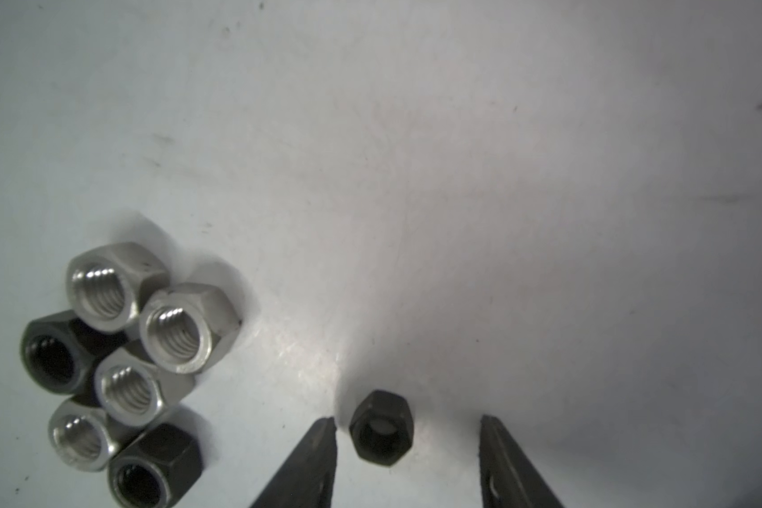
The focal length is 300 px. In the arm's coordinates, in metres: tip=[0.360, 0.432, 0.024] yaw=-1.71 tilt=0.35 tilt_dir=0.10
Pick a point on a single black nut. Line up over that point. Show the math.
Single black nut: pixel (381, 426)
Where the gripper would land: (413, 434)
Offset right in the image ≈ -0.009 m
Offset up in the image ≈ 0.003 m
Image right, in the arm's axes = (cos(yaw), sin(yaw)) = (cos(-1.71), sin(-1.71)) = (-0.139, -0.990)
Image up, in the arm's axes = (-sin(yaw), cos(yaw)) = (0.990, -0.139)
Move = offset right · image right + offset up · image up = -0.009 · (-0.139, -0.990) + 0.003 · (0.990, -0.139) = (0.004, 0.008) m
New position = tip + move = (0.360, 0.432) + (0.004, 0.008) = (0.364, 0.440) m
Length of the move = √(0.004² + 0.008²) = 0.009 m
Lined up to begin with (within 0.02 m)? 0.009 < 0.02, so yes
